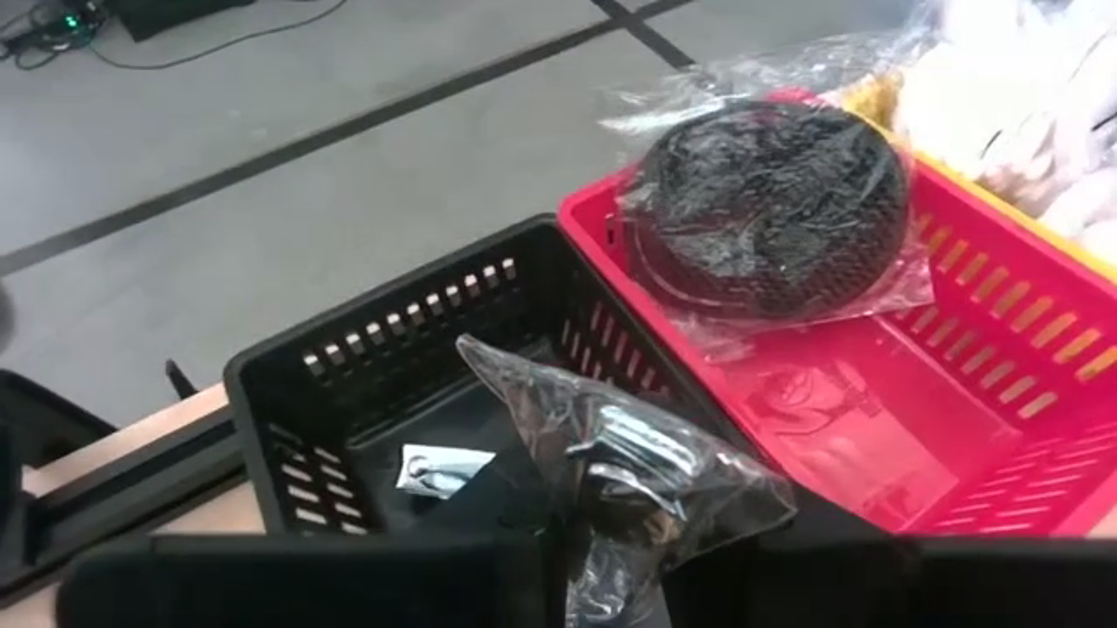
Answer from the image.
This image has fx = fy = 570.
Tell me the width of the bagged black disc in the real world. Roughly 9.6 cm
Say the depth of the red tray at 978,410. Roughly 19.5 cm
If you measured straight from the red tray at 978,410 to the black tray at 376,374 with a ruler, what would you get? Roughly 20.9 cm
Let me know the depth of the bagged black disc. Roughly 18.4 cm
